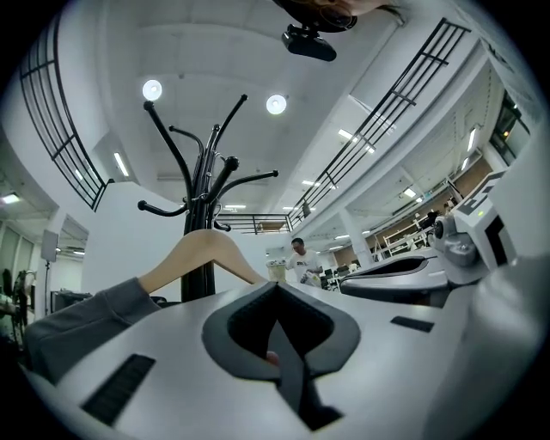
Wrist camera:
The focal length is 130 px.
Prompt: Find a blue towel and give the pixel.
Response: Can't see any blue towel

Prompt: black coat rack visible? (yes/no)
Response: Yes

